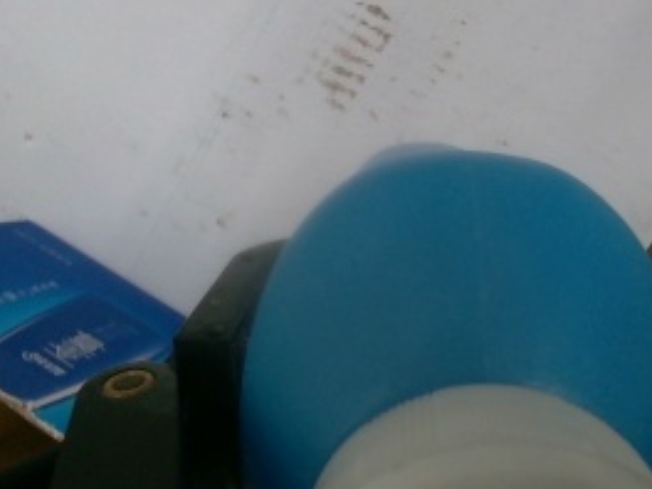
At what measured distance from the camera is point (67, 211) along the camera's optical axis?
40.8 cm

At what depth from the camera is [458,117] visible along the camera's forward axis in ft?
1.14

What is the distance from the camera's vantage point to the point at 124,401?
0.228ft

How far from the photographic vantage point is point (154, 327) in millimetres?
366

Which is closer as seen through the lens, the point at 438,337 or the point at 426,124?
the point at 438,337

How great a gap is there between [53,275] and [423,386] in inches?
13.67

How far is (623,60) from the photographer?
0.33 m

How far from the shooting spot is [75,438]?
2.50 inches

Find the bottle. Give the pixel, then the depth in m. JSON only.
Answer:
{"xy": [460, 319], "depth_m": 0.067}

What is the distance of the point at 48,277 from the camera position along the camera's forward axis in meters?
0.35

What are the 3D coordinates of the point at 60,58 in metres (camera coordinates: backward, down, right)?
(-0.392, -0.130, -0.184)

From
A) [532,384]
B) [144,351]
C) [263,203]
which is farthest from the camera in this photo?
[263,203]

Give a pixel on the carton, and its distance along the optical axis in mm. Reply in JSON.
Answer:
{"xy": [3, 319], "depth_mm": 292}

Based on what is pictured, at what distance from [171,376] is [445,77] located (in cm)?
31.4

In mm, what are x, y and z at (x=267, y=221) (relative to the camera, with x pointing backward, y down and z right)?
(-381, -16, -39)

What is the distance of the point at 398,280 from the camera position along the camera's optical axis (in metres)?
0.07

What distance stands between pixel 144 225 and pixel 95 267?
4.5 centimetres

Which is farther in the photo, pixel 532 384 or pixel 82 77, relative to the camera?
pixel 82 77

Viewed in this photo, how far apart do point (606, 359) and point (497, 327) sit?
0.02 m
